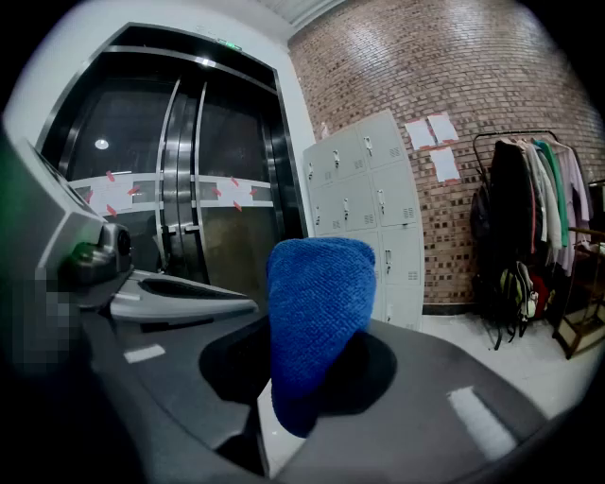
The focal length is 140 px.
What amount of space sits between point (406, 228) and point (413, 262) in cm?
24.7

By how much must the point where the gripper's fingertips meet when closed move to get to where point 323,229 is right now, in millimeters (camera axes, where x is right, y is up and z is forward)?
(210, 156, 1240)

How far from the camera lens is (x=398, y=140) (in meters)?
0.788

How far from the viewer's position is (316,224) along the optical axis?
1402 mm

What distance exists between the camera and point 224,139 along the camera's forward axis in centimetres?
101.1

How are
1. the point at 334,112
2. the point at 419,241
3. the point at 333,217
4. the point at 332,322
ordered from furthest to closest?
the point at 334,112 > the point at 333,217 > the point at 419,241 > the point at 332,322

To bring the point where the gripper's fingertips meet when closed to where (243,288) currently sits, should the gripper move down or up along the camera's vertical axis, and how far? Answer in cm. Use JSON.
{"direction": "down", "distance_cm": 34.9}

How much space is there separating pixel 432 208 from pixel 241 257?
5.651 ft

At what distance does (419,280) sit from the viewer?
0.830 m

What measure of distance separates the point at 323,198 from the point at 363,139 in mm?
618

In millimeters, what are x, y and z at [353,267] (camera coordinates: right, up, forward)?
(24, -13, 66)

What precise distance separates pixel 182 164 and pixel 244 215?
2.036 ft

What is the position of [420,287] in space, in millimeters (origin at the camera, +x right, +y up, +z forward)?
(843, -343, 825)

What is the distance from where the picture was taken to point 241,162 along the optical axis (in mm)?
1140

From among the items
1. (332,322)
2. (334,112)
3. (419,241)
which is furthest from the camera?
(334,112)

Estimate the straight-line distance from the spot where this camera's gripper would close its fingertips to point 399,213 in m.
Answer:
1.067

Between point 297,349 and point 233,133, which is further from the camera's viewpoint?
point 233,133

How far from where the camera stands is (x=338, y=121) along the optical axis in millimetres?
1447

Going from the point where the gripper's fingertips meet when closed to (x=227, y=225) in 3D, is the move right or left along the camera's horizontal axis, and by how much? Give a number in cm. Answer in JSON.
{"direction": "left", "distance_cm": 57.9}

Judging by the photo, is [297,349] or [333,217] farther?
[333,217]

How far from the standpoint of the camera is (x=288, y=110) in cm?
130.9

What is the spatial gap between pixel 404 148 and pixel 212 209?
1.459 meters

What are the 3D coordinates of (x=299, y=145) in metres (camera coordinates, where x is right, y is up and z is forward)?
(-0.036, 1.031, 1.384)

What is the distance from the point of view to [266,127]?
135.3 cm

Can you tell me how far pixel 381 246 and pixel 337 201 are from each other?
1.734ft

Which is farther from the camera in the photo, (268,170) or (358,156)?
(268,170)

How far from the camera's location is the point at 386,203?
940 millimetres
